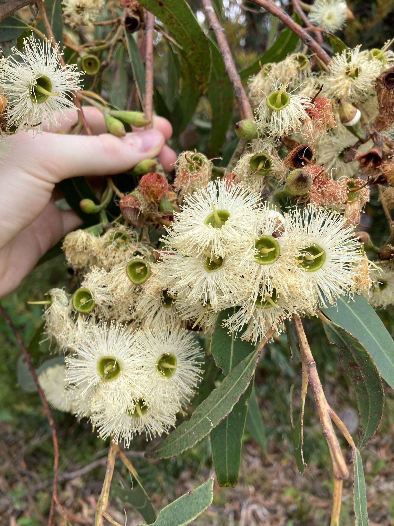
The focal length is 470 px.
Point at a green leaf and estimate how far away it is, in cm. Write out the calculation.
Location: (360, 379)
Edges: (335, 323), (374, 433)
Size in pixels = sqrt((374 - 335)**2 + (433 - 323)**2) = 117 px
True size ~ 4.9 cm
Distance = focal length * true size / size in pixels = 470 * 4.9 / 117 = 19.7 cm
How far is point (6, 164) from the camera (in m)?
0.234
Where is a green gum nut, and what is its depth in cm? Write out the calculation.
Location: (130, 118)
Edges: (109, 112), (149, 123)
Size in pixels = sqrt((149 - 109)**2 + (123 - 112)**2) = 41 px
True size ~ 2.2 cm
Distance = focal length * true size / size in pixels = 470 * 2.2 / 41 = 25.2 cm
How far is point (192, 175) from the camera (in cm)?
22.1
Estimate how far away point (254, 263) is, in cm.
18.0
